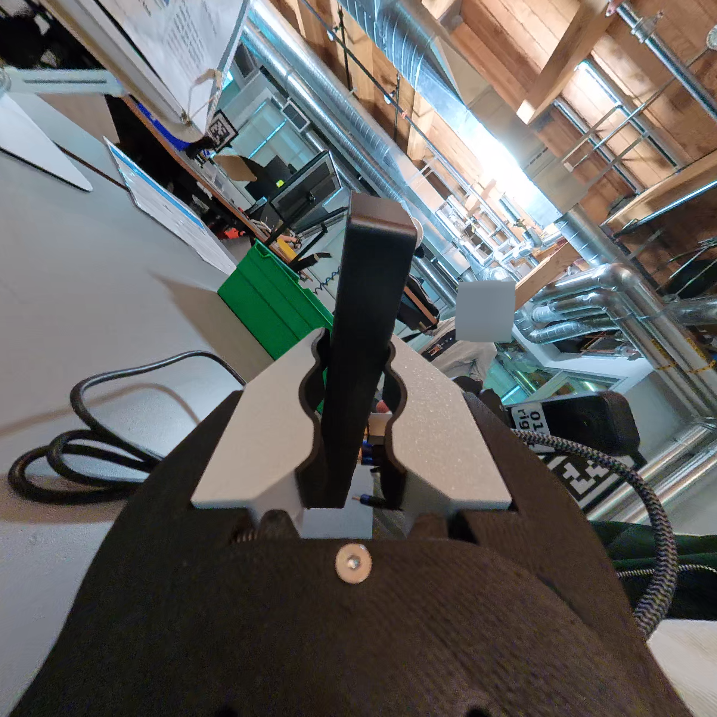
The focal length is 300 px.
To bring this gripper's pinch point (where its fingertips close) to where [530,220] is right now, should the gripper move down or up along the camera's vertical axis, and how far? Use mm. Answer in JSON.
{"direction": "up", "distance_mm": 1343}

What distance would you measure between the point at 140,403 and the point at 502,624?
0.697 ft

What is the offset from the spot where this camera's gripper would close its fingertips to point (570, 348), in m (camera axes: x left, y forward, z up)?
(-2.863, 3.918, 0.125)

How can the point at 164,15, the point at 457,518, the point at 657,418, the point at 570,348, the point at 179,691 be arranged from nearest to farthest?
the point at 179,691
the point at 457,518
the point at 164,15
the point at 657,418
the point at 570,348

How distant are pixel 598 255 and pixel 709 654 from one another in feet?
10.035

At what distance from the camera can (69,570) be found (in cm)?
10.7

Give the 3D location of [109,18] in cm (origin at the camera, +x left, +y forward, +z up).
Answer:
(19.8, 23.8, 27.0)

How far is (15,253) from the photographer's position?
192 mm

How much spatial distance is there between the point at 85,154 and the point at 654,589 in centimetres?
71.0

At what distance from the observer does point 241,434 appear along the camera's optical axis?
78mm

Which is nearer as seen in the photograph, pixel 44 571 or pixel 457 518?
pixel 457 518

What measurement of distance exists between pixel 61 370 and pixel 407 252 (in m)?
0.189

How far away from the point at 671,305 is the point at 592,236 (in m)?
0.760

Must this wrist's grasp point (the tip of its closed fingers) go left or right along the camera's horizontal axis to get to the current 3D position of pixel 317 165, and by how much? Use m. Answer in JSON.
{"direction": "left", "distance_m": 0.169}

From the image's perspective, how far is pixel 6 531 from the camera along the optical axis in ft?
0.332

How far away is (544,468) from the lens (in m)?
0.070

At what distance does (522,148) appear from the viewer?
2.377m

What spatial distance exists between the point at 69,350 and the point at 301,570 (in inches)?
8.01

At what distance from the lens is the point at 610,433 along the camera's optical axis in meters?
0.199

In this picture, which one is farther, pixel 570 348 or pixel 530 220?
pixel 570 348

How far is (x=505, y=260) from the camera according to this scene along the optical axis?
3.919 metres

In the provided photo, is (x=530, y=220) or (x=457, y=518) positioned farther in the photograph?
(x=530, y=220)

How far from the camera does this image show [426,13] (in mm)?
2326

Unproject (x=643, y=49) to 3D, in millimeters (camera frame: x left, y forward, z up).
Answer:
(-1908, 2013, 2071)

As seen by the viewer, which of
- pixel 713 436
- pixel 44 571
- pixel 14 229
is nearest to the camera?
pixel 44 571

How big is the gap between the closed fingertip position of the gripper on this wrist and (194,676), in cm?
12.8

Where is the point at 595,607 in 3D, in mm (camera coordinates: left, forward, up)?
(-38, 49, -40)
